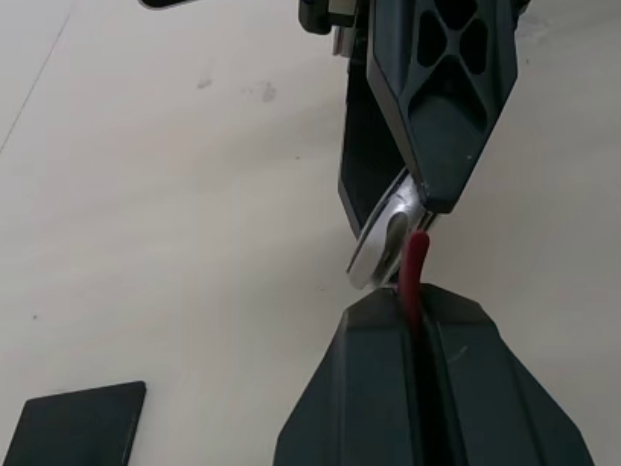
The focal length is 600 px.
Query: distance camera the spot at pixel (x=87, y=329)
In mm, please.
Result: Approximately 278mm
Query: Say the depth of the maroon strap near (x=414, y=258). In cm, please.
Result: Approximately 9cm
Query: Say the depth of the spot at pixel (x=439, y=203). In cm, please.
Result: Approximately 10cm
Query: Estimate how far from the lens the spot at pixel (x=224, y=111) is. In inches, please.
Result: Approximately 14in
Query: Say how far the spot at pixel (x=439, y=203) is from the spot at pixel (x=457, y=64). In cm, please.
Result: Approximately 3cm
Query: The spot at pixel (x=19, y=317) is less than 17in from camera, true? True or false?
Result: True
